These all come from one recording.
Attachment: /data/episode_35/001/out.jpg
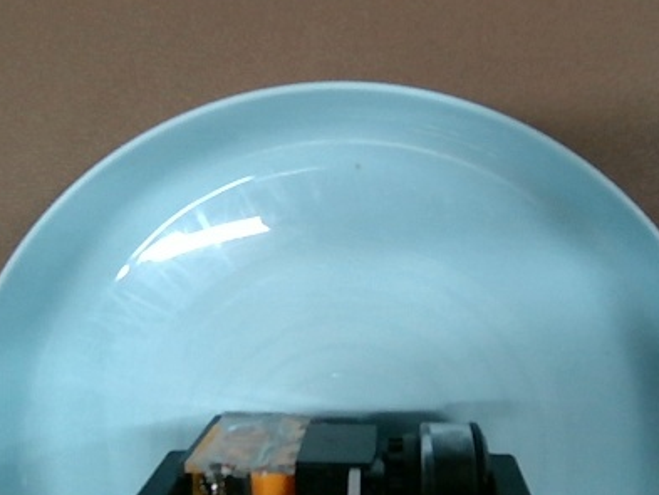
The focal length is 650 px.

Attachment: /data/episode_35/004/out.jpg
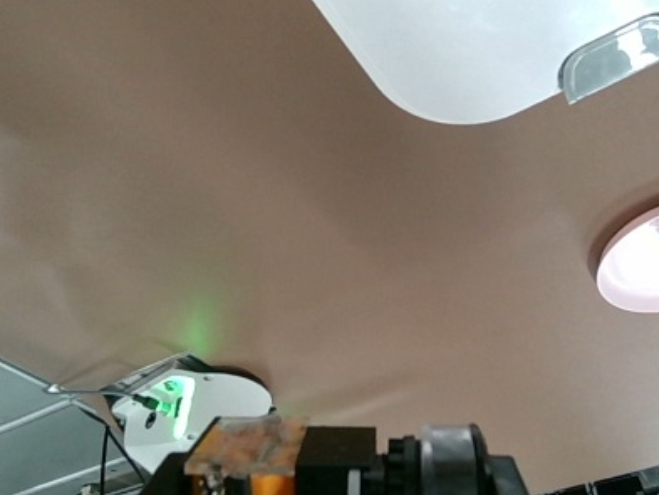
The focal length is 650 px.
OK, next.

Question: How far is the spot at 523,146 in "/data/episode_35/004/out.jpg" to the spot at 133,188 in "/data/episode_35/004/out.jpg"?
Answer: Best guess: 35.4 cm.

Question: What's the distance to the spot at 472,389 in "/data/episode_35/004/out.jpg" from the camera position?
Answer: 90.6 cm, roughly.

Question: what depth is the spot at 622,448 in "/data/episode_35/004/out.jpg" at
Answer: Its depth is about 107.7 cm.

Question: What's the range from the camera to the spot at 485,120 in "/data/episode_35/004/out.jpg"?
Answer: 36.2 cm.

